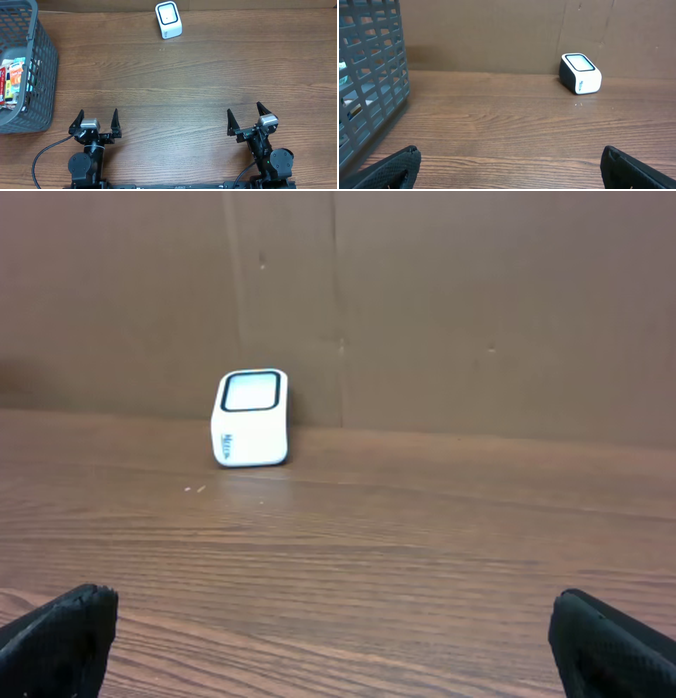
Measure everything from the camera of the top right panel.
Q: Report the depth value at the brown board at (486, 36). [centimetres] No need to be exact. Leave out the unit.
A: 57
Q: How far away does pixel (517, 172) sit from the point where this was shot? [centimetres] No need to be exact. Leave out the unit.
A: 28
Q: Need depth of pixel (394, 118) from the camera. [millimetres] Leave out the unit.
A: 378
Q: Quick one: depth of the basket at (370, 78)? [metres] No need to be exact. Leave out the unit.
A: 0.27
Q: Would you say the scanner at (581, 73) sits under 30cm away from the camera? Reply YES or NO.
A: NO.
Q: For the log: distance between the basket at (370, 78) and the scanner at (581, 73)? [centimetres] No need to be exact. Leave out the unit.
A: 48
